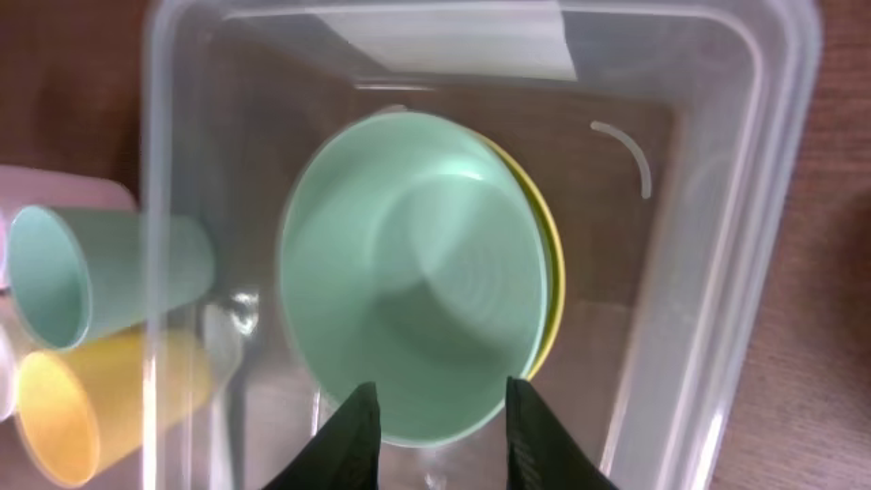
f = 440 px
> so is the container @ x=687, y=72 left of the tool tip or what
No.
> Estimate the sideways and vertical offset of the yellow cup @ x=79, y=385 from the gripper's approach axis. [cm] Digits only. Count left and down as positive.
(+18.5, +9.2)
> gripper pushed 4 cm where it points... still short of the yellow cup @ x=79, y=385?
Yes.
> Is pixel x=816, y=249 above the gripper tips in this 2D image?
Yes.
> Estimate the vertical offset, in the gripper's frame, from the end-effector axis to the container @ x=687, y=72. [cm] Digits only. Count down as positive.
-6.1
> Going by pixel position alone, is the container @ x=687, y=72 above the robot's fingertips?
Yes.
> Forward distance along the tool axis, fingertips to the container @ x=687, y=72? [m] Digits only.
0.113
